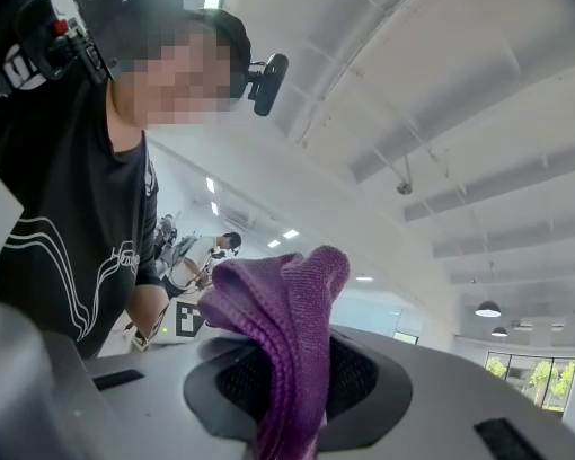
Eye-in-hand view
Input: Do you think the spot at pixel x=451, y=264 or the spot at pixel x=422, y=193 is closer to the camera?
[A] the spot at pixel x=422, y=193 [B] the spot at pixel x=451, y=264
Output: A
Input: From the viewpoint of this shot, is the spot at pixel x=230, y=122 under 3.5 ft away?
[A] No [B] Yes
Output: A
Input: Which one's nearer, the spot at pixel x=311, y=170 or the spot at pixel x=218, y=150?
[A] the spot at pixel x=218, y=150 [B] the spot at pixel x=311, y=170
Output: A
